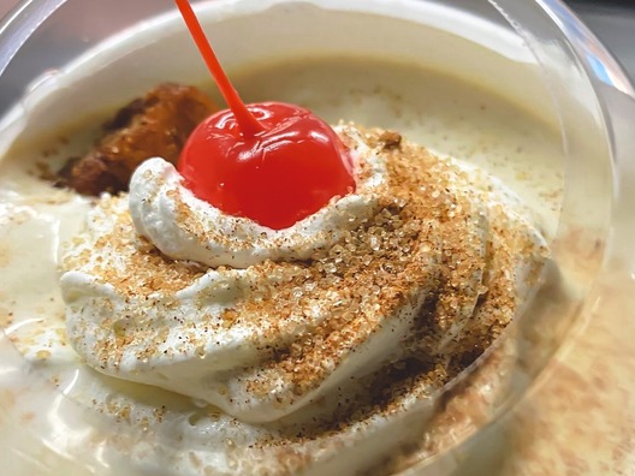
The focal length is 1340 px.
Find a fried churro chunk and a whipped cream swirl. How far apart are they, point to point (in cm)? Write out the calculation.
Fried churro chunk: pixel (138, 138), depth ≈ 17.6 cm
Whipped cream swirl: pixel (307, 299), depth ≈ 14.3 cm
Difference in the image plane ≈ 3.1 cm
Depth difference = 17.6 - 14.3 = 3.3 cm
Total distance = √(difference in the image plane² + depth difference²) = √(3.1² + 3.3²) = 4.5 cm
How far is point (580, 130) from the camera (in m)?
0.157
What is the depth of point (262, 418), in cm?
13.9
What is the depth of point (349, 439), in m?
0.135
